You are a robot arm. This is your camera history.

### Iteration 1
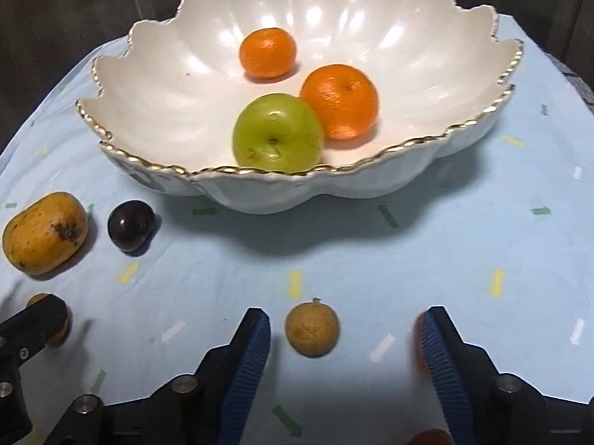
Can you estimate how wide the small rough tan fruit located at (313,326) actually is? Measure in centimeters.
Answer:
Approx. 2.3 cm.

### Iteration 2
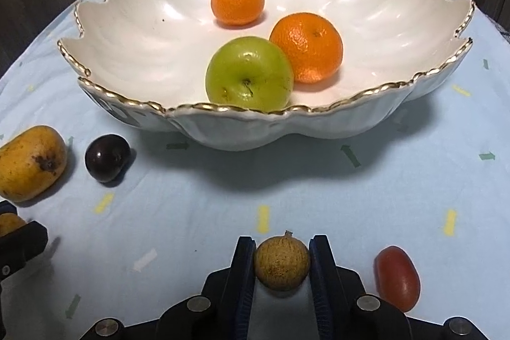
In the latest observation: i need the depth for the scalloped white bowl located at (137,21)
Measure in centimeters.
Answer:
Approx. 22.6 cm.
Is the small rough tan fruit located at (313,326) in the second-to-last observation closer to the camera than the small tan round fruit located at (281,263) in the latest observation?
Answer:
No.
